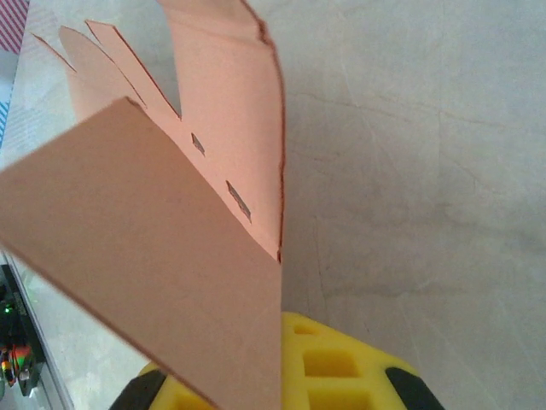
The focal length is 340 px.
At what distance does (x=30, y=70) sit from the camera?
1.604ft

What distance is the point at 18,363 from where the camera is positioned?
430 millimetres

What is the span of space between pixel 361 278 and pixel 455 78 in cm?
9.8

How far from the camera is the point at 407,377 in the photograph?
2.36 inches

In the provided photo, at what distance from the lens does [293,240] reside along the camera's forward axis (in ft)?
0.615

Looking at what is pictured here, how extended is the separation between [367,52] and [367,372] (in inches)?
5.99

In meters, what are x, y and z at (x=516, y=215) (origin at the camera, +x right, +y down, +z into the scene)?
(0.094, 0.004, 0.126)

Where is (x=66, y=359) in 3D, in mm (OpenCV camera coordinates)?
(-225, 171, 370)

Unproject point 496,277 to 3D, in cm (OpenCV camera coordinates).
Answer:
(8.8, 2.8, 12.9)

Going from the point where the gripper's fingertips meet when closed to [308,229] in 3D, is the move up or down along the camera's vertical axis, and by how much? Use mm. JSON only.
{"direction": "up", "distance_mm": 22}

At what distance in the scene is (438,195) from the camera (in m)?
0.143

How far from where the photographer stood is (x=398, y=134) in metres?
0.154

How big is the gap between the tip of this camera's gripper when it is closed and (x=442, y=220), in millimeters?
92

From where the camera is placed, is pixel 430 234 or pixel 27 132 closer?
pixel 430 234

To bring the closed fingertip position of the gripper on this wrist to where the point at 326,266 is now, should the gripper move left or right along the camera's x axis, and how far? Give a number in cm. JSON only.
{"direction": "right", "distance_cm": 2.8}

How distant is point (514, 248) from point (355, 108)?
0.092 m

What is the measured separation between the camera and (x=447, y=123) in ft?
0.465

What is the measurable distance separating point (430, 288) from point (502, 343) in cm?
3.1

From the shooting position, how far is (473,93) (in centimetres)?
13.6

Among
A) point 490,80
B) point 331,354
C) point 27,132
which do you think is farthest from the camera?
point 27,132

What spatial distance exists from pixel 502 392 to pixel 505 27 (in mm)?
141

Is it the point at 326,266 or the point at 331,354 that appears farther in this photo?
the point at 326,266

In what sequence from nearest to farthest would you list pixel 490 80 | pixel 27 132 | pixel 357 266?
pixel 490 80 → pixel 357 266 → pixel 27 132

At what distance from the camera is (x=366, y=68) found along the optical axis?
165mm

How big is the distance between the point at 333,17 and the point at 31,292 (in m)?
0.497

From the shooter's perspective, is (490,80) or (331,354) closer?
(331,354)

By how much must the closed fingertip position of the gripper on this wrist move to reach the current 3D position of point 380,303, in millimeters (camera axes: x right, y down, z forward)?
(51, 11, 64)
